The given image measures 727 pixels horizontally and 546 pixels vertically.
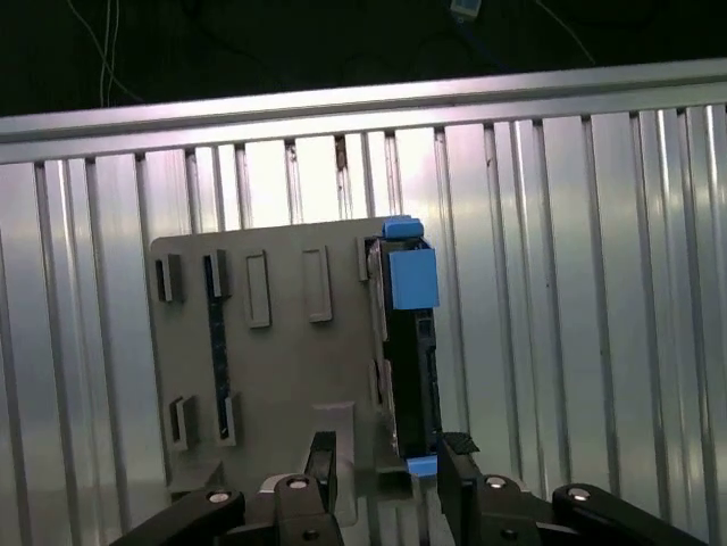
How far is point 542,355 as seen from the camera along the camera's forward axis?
1.199 ft

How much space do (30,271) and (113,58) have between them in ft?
3.544

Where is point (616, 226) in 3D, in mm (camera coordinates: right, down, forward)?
(209, -42, 366)

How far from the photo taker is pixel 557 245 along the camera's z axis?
0.364 m

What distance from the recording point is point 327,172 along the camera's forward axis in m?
0.360

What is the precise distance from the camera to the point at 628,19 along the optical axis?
3.911 feet

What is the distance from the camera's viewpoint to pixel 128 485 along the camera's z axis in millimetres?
360

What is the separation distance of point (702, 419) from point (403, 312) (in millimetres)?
332

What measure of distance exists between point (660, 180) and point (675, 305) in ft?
0.340

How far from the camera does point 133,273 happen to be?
0.358 metres

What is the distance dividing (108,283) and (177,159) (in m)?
0.113

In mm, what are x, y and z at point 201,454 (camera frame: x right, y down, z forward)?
(-125, 138, 352)

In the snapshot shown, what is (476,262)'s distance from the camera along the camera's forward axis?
0.363 metres

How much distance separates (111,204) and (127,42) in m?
1.083

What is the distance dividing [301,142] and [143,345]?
20.5cm

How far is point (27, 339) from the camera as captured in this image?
1.170ft

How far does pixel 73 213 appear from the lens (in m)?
0.356

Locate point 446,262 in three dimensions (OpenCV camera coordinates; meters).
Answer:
(0.069, -0.013, 0.364)
